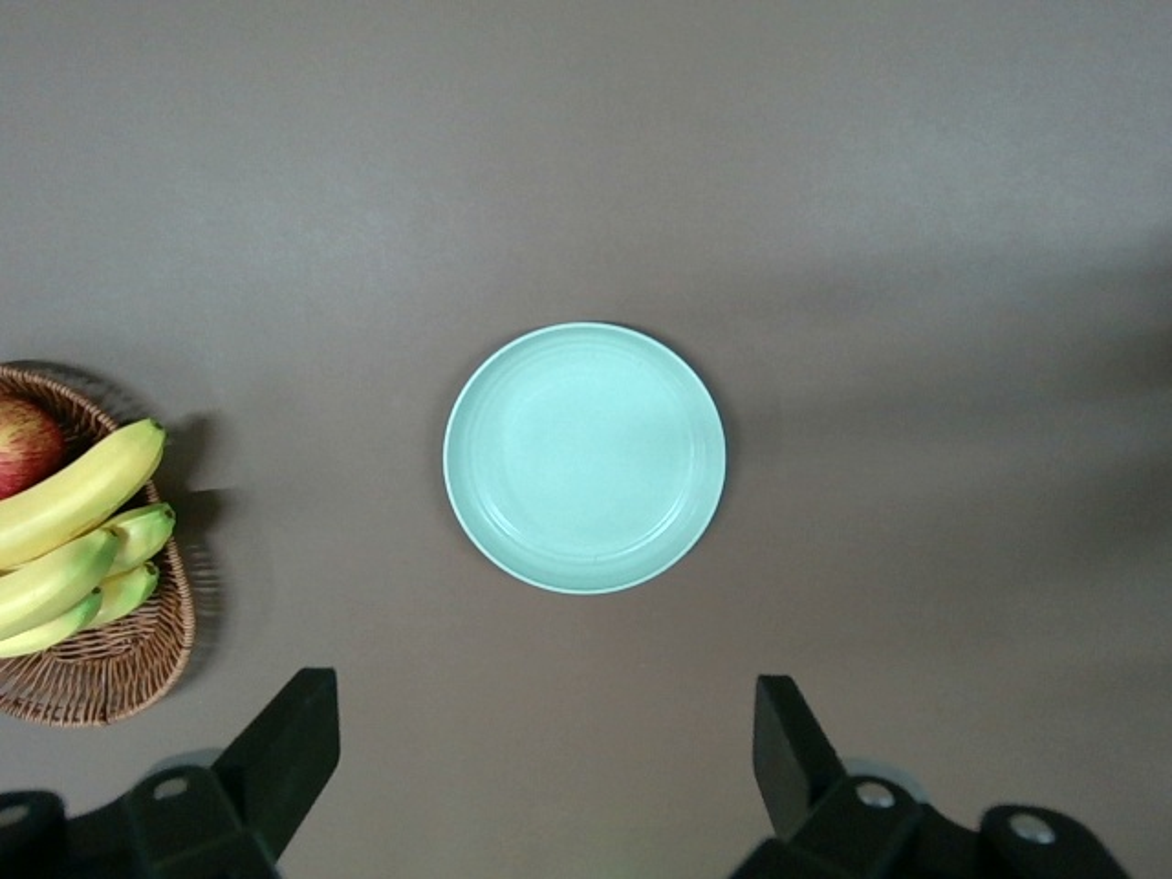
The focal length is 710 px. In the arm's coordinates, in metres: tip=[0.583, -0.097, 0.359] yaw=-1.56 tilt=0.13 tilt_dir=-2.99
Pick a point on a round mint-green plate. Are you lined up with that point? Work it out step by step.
Round mint-green plate: pixel (583, 444)
Where the gripper would land: (568, 428)
Offset right in the picture ≈ 0.010 m
Offset up in the picture ≈ -0.012 m
Picture right, in the arm's axes = (cos(yaw), sin(yaw)) = (cos(-1.56), sin(-1.56)) = (0.011, -1.000)
Picture up, in the arm's axes = (-sin(yaw), cos(yaw)) = (1.000, 0.011)
Move = offset right × picture right + offset up × picture up = 0.010 × (0.011, -1.000) + (-0.012) × (1.000, 0.011) = (-0.012, -0.010) m
New position = tip + move = (0.583, -0.097) + (-0.012, -0.010) = (0.571, -0.107) m
Distance to move = √((-0.012)² + (-0.010)²) = 0.016 m
Lined up (within 0.02 m)? 0.016 < 0.02, so yes
